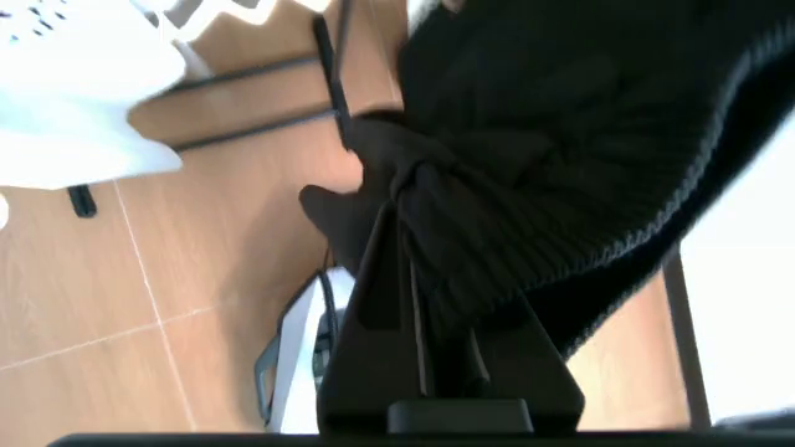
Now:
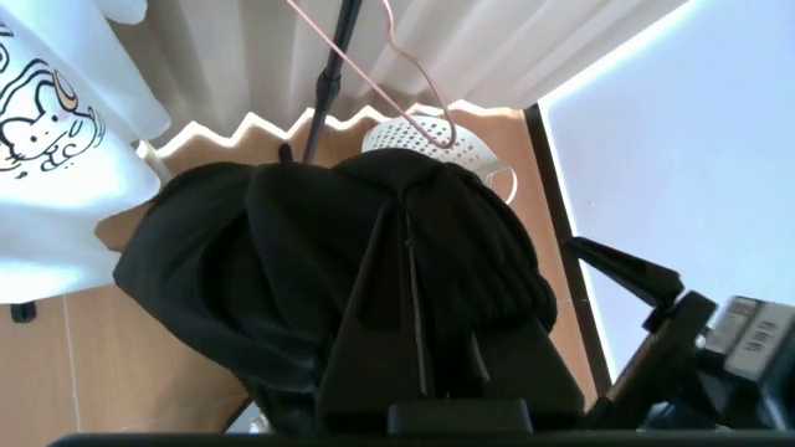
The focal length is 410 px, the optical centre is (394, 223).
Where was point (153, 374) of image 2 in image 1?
[213, 263]
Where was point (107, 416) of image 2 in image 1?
[178, 301]
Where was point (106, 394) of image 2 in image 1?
[174, 282]
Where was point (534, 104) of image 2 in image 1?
out of view
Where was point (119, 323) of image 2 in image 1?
[174, 216]
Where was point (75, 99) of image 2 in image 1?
out of view
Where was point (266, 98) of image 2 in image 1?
out of view
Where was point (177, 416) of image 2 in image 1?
[240, 301]
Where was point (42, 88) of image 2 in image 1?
out of view
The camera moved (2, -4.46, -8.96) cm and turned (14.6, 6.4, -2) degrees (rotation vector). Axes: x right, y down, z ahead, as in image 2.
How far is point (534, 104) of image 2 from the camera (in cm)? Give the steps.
Same point in image 1: out of view, so can't triangulate
Estimated depth ≈ 170.3 cm
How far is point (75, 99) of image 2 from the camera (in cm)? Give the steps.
Same point in image 1: out of view, so can't triangulate
Estimated depth ≈ 56.2 cm
